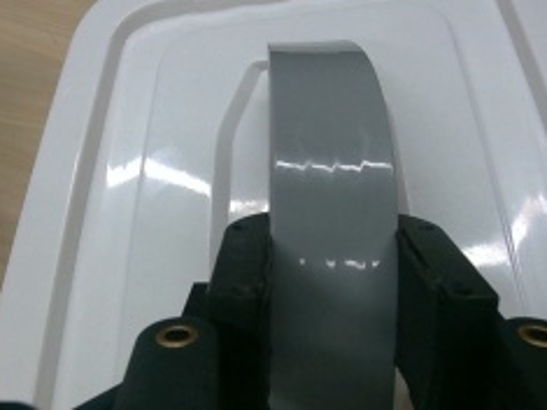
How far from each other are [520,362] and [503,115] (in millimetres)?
96

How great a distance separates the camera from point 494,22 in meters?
0.162

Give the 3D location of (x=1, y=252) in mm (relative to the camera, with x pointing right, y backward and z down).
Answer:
(-131, -245, 23)

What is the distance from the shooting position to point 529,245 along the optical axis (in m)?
0.114

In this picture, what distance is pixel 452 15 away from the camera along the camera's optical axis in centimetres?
16.7

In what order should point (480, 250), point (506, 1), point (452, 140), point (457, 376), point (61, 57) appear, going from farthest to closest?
point (61, 57) > point (506, 1) > point (452, 140) > point (480, 250) > point (457, 376)

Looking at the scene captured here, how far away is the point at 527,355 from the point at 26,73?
12.58 inches

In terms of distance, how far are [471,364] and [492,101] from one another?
96mm

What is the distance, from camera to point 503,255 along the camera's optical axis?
11.5cm

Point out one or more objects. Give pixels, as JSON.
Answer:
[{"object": "grey handle", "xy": [329, 231]}]

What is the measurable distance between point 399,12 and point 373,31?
0.037 feet

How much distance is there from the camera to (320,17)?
0.178 meters

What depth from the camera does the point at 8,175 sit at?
0.269 metres

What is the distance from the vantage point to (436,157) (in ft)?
0.454

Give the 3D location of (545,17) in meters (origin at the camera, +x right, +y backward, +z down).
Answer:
(0.083, -0.152, -0.057)

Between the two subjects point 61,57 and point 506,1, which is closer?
point 506,1

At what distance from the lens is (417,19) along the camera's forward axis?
169 millimetres

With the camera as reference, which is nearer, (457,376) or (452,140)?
(457,376)
